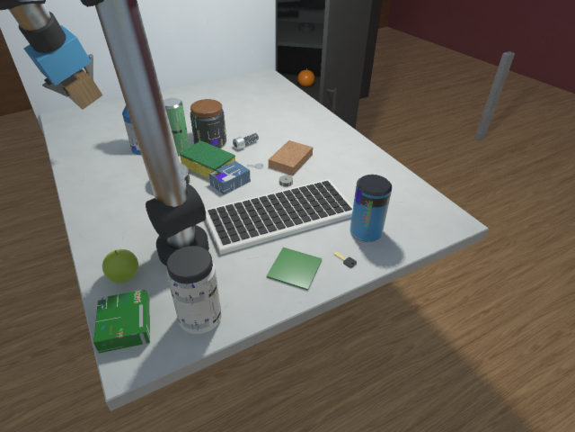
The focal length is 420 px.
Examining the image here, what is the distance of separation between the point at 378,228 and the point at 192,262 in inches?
14.90

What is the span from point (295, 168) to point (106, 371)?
1.924 feet

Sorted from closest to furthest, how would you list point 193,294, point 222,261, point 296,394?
point 193,294 → point 222,261 → point 296,394

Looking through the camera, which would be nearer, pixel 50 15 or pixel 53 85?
pixel 50 15

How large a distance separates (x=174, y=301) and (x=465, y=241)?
0.581m

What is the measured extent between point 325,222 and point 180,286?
1.208 ft

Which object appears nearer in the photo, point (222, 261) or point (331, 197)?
point (222, 261)

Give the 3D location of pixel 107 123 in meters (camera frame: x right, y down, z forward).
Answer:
(-0.508, -0.260, 1.195)

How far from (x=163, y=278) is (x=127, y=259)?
0.241ft

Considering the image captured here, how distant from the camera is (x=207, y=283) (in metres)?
0.611

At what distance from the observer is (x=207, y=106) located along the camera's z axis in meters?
1.050

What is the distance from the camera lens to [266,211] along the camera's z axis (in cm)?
88.9

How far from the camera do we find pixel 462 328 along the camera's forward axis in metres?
1.450

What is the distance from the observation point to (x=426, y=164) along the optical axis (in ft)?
7.298

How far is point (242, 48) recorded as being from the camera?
142.3cm

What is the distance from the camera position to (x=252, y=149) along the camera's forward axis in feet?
3.608

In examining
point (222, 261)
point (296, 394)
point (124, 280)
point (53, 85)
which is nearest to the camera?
point (124, 280)

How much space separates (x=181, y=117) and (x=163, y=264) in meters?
0.400

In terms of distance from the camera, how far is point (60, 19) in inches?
44.42

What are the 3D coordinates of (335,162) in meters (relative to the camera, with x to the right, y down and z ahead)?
(0.120, -0.134, 1.060)

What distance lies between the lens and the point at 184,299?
24.14 inches

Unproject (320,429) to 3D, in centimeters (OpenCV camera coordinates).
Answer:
(9.2, 59.7, 118.6)

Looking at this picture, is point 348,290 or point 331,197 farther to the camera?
point 331,197
